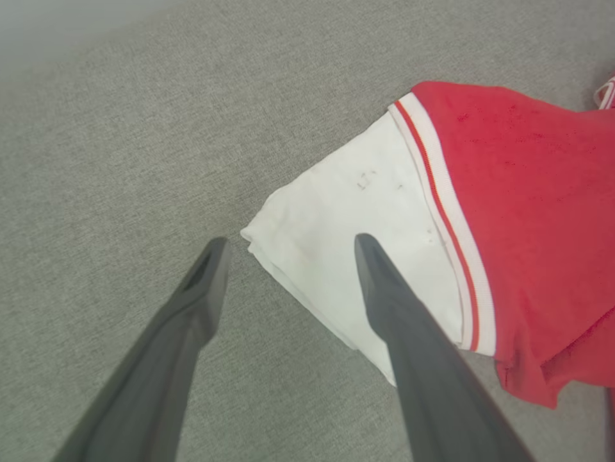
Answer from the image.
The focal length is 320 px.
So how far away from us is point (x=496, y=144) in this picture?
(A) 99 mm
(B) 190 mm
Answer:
(B) 190 mm
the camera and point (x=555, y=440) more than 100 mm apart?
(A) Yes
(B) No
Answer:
(A) Yes
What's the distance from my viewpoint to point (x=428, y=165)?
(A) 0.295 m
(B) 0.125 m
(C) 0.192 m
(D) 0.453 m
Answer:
(C) 0.192 m
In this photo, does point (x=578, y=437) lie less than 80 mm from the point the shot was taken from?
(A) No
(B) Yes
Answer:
(A) No
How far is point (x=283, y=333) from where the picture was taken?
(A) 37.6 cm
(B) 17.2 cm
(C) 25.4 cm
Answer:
(B) 17.2 cm
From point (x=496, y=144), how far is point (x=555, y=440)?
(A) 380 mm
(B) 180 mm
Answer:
(B) 180 mm
